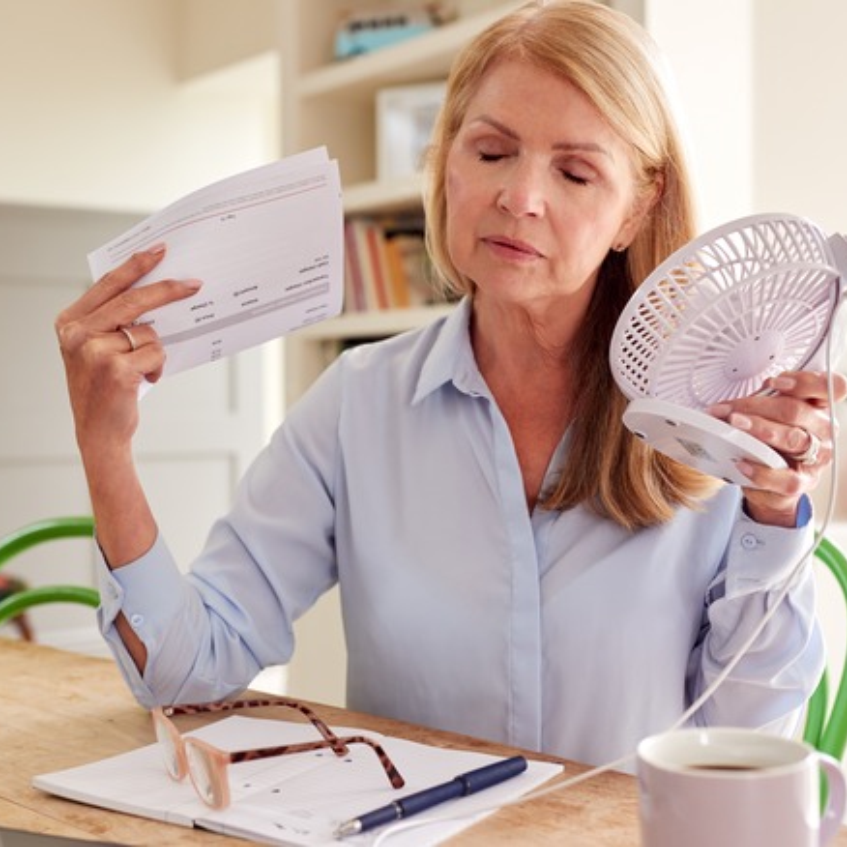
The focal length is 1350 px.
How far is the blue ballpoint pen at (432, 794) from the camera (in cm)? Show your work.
Edge pixels: (336, 834), (528, 762)
Real span parallel to the image plane ≈ 14.9 cm
Span in pixels = √((528 - 336)² + (834 - 762)²) = 205 px
Distance from the camera = focal length × real span / span in pixels = 1350 × 14.9 / 205 = 98.1 cm
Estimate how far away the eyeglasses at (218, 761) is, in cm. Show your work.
Edge pixels: (166, 766), (379, 742)
Real span parallel to the image plane ≈ 16.3 cm
Span in pixels = √((379 - 166)² + (766 - 742)²) = 214 px
Distance from the camera = focal length × real span / span in pixels = 1350 × 16.3 / 214 = 102.8 cm
